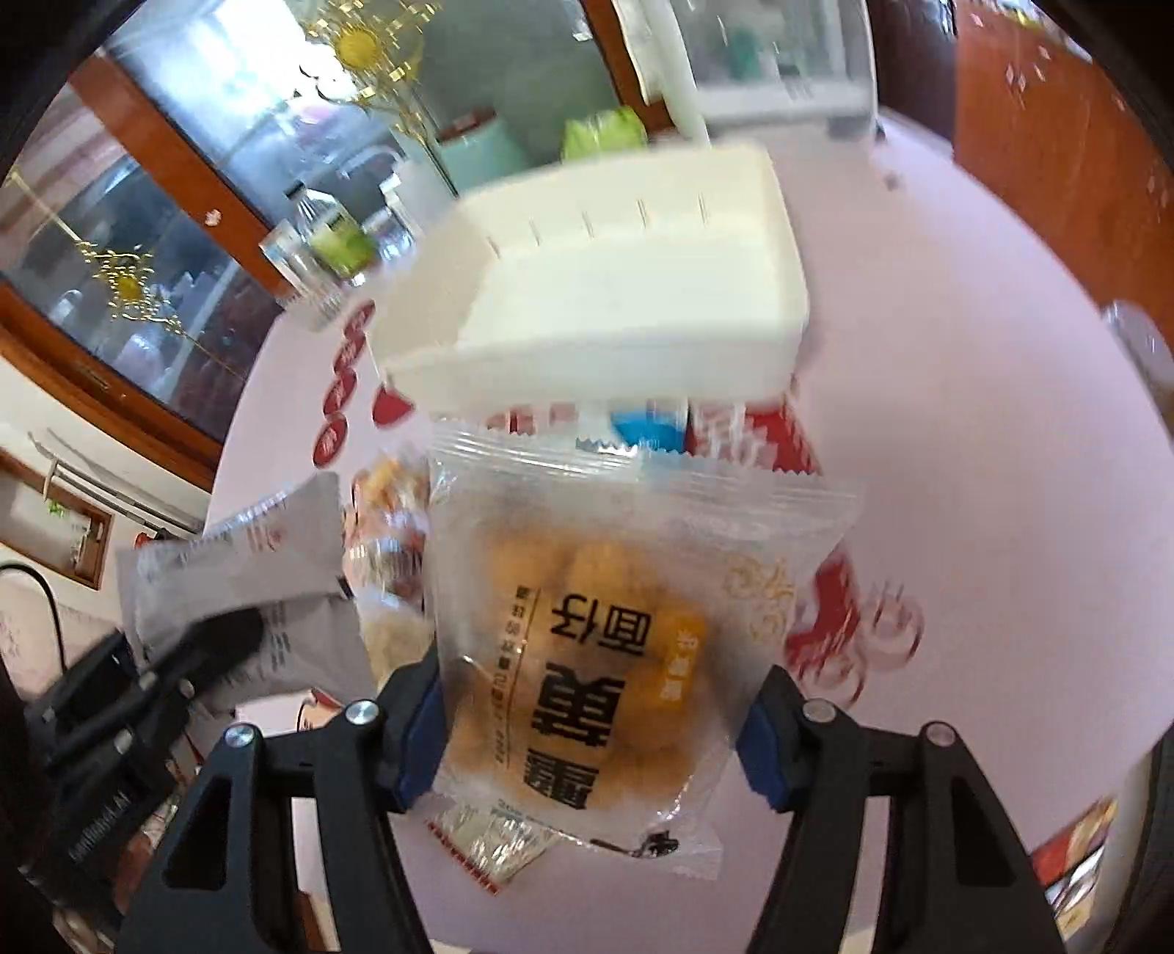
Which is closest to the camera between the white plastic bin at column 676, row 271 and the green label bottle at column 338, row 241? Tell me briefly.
The white plastic bin is in front.
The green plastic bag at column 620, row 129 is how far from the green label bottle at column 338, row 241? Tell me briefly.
Approximately 16.3 inches.
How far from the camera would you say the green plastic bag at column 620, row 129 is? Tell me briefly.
Close to 15.5 inches.
